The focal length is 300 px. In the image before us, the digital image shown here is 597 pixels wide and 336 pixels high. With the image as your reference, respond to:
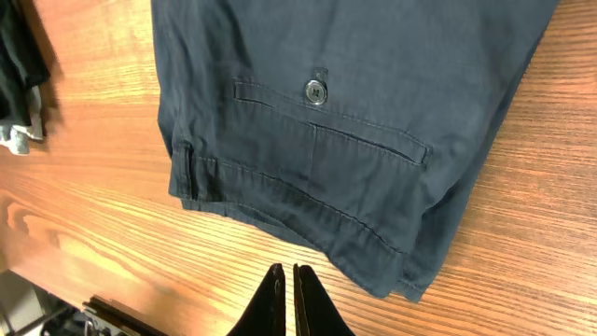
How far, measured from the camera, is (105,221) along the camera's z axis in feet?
1.464

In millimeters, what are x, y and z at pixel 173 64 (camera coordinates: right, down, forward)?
(-100, -83, 246)

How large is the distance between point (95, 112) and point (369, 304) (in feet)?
1.276

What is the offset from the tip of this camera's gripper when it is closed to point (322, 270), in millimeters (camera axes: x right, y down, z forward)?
(25, 61, 187)

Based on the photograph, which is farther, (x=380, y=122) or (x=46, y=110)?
(x=46, y=110)

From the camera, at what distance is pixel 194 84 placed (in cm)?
23.9

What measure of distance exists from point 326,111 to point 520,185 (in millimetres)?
130

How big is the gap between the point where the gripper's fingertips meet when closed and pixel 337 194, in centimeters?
11.8

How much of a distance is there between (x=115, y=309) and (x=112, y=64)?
419 mm

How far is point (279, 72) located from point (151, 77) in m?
0.178

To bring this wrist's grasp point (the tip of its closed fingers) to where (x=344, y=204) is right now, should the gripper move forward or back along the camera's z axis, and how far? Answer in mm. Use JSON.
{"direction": "forward", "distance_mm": 112}

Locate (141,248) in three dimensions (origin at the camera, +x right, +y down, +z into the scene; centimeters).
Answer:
(-21.6, 11.4, 42.1)

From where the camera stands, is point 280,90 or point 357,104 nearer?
point 357,104

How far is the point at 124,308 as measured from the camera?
50.2 cm

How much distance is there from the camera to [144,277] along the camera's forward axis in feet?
1.449

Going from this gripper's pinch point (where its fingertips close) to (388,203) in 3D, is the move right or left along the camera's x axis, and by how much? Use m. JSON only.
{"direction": "right", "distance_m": 0.058}

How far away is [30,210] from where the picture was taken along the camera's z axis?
0.572m

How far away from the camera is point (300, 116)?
208 millimetres

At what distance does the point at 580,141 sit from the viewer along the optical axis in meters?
0.169

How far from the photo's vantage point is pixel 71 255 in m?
0.543

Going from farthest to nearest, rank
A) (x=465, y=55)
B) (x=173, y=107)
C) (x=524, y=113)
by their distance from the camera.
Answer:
1. (x=173, y=107)
2. (x=524, y=113)
3. (x=465, y=55)

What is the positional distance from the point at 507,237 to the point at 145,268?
43.9 centimetres

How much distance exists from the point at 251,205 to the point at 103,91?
256 mm

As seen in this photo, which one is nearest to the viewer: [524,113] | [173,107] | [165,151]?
[524,113]

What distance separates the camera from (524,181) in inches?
7.35

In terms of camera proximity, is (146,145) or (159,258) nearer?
(146,145)

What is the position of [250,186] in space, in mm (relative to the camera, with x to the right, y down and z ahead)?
(-37, 16, 247)
